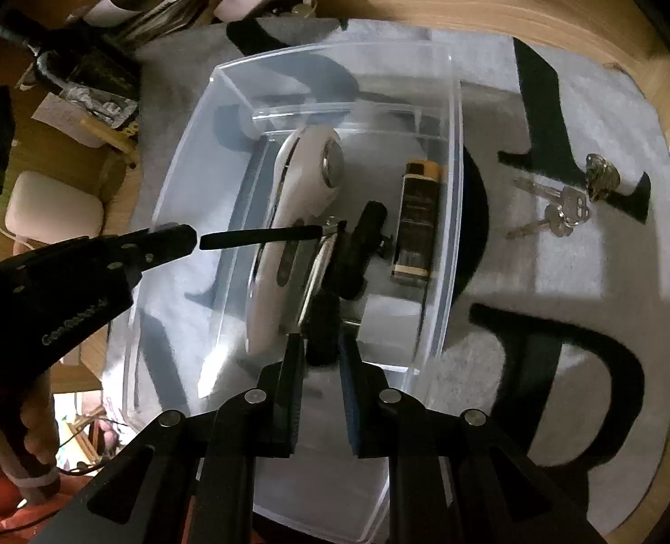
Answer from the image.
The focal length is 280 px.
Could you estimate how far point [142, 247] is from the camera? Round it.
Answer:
About 4 inches.
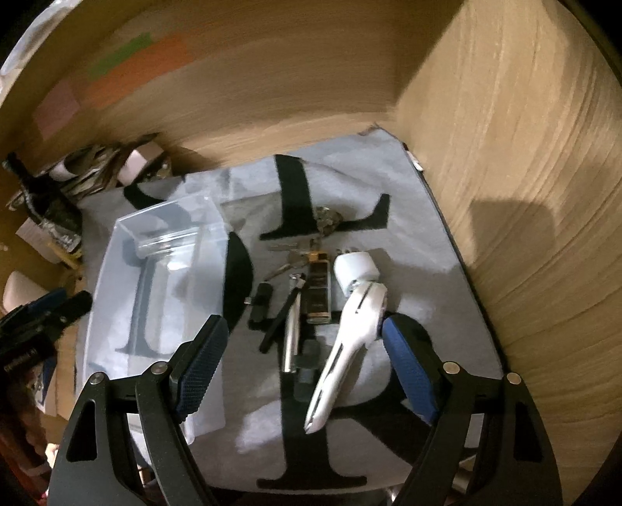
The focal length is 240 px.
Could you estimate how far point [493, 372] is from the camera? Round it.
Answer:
About 6 inches.
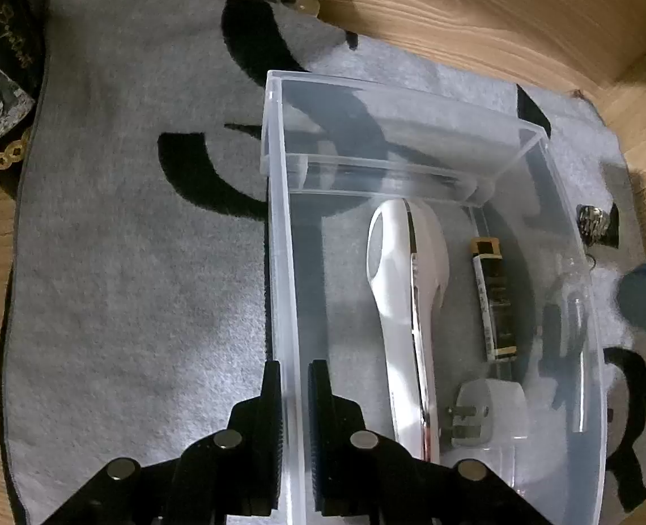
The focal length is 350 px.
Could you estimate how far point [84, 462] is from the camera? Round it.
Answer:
About 5 inches.
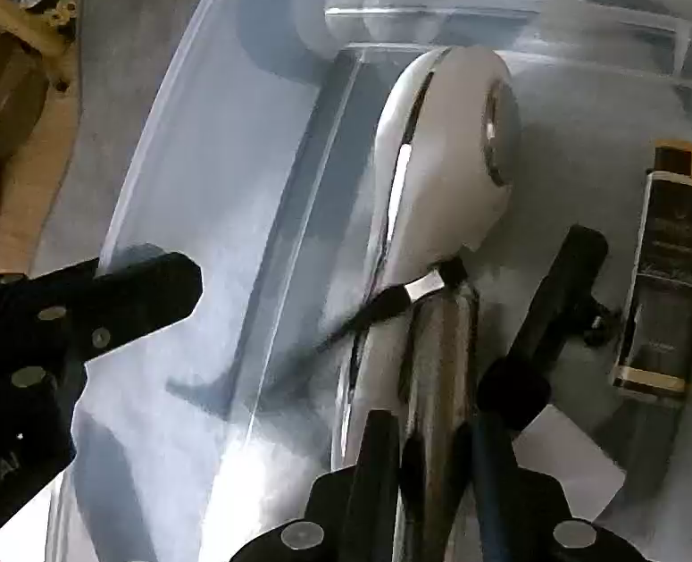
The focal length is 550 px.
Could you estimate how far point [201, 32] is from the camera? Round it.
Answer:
About 6 inches.
